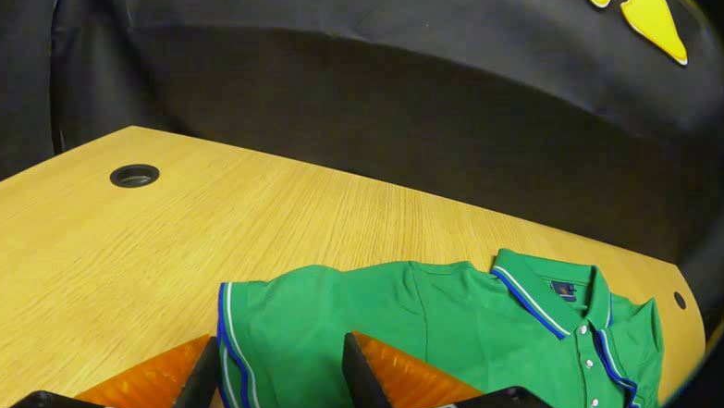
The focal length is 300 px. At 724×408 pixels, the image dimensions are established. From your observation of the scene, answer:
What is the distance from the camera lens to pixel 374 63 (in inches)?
10.21

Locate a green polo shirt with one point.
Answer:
(450, 318)

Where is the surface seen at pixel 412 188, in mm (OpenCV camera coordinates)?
(61, -21, 346)

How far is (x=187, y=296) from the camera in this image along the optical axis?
0.507 ft

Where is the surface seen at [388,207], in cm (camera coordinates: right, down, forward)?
(2.8, 0.4, 30.4)

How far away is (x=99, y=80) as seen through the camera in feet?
0.923

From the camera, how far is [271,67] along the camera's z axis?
275mm

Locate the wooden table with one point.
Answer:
(17, 263)

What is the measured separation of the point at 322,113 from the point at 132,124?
0.303m

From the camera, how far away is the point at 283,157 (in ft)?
1.133

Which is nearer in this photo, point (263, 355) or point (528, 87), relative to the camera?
point (263, 355)

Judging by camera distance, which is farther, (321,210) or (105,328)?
(321,210)

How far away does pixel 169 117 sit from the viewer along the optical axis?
332 mm

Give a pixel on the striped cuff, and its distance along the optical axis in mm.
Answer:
[242, 382], 113 mm

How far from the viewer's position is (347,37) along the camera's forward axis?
0.806 feet

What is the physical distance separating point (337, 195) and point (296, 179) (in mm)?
51

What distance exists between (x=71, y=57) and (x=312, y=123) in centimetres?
44.9

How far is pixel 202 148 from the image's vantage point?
32.4 centimetres

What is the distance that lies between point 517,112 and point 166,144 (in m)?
0.413

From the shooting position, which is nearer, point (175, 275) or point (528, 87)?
point (175, 275)
